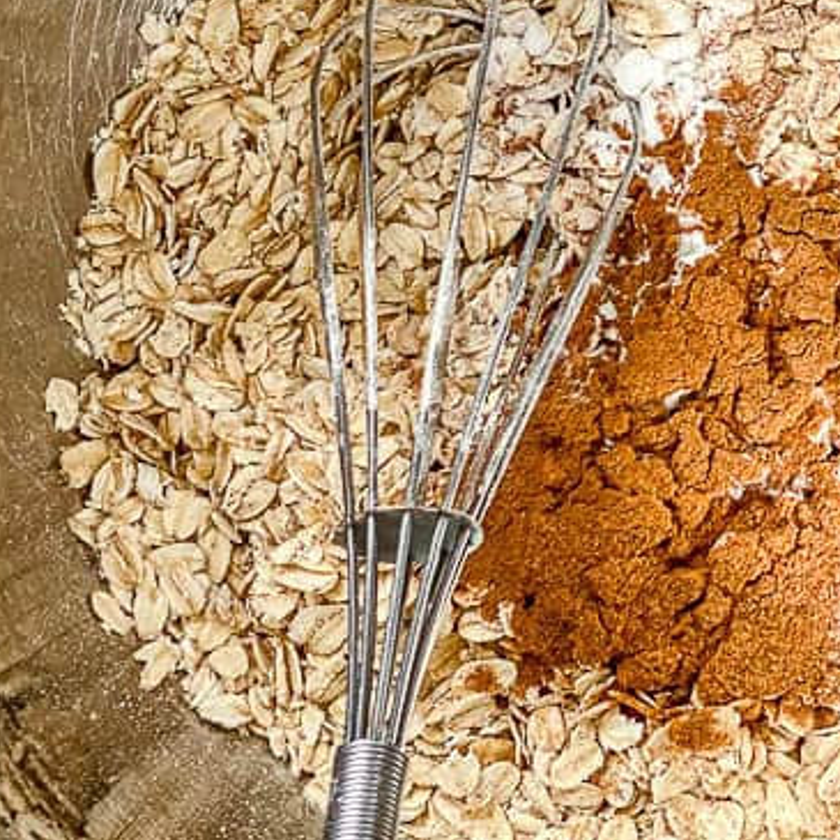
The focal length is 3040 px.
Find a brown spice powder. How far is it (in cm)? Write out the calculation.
Position in the image: (705, 445)
Endpoints: (640, 698), (774, 187)
Apparent size = √((774 - 640)² + (698 - 187)²) = 528 px
Real size ≈ 7.9 cm
Distance = focal length · real size / apparent size = 3040 · 7.9 / 528 = 45.5 cm
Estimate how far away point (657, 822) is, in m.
0.45
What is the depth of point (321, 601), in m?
0.45
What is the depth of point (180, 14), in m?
0.46
